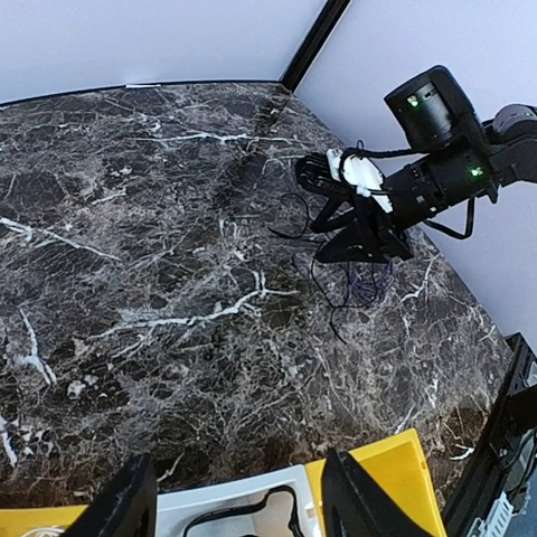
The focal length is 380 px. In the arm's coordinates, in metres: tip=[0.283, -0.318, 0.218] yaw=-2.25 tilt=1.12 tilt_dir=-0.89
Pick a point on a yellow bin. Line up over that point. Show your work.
Yellow bin: pixel (395, 463)
Where the gripper would land: (127, 500)
Offset right in the image ≈ 0.214 m
Offset up in the image ≈ 0.026 m
Image right, in the arm's axes = (cos(yaw), sin(yaw)) = (cos(-2.25), sin(-2.25)) = (-0.628, -0.778)
Image up, in the arm's axes = (-sin(yaw), cos(yaw)) = (0.778, -0.628)
Move = offset right × image right + offset up × image up = 0.214 × (-0.628, -0.778) + 0.026 × (0.778, -0.628) = (-0.114, -0.183) m
Target = tip + move = (0.283, -0.318) + (-0.114, -0.183) = (0.169, -0.501) m
Length of the move = √((-0.114)² + (-0.183)²) = 0.216 m
Lined up to begin with (within 0.02 m)? 0.216 ≥ 0.02, so no
